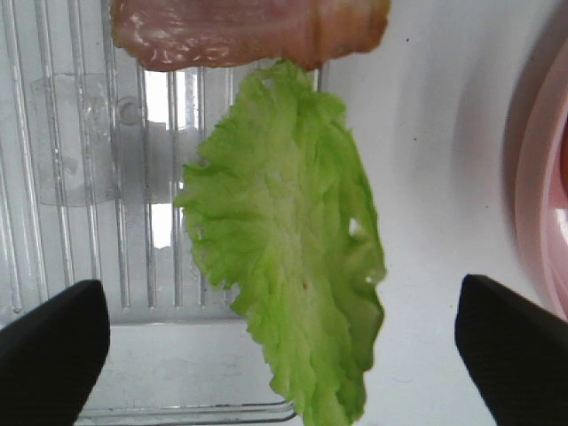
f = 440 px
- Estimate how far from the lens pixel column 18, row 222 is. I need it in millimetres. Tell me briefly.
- The camera sees pixel column 18, row 222 at a depth of 176 mm.
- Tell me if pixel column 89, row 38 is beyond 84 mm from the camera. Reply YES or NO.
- YES
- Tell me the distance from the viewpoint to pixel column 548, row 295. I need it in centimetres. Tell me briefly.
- Pixel column 548, row 295 is at a depth of 17.8 cm.
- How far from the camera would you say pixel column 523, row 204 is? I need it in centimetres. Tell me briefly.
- In this image, the depth of pixel column 523, row 204 is roughly 18.1 cm.
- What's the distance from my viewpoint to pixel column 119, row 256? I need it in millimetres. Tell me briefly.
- In this image, the depth of pixel column 119, row 256 is roughly 185 mm.
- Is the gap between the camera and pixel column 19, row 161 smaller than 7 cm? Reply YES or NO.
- NO
